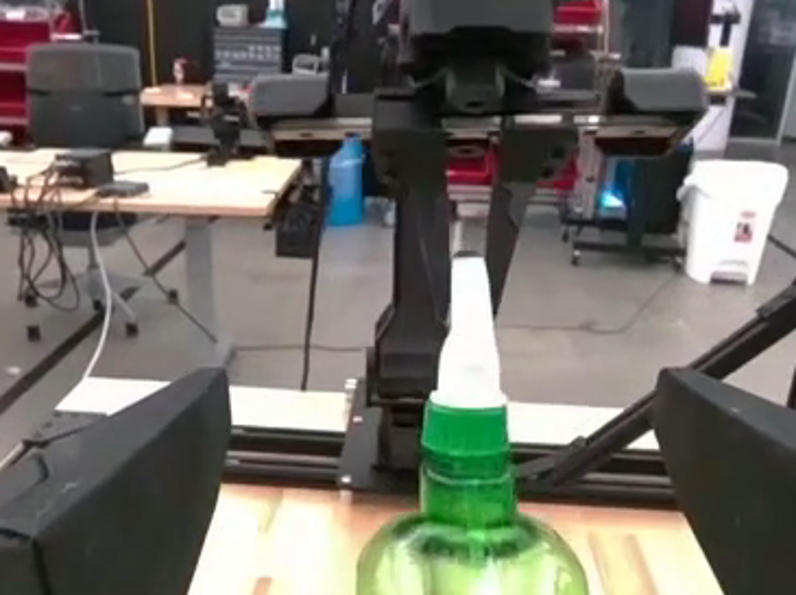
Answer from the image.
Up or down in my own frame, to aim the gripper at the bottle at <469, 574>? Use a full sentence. In the tool frame, the vertical direction toward the bottle at <469, 574> is down.
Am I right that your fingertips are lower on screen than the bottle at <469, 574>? No.
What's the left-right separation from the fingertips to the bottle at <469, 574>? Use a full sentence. Seen from the wrist camera, the bottle at <469, 574> is offset from the fingertips by 0.017 m right.
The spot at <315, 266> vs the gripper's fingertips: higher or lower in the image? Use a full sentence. The spot at <315, 266> is higher in the image.
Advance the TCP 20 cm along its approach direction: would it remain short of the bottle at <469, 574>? no
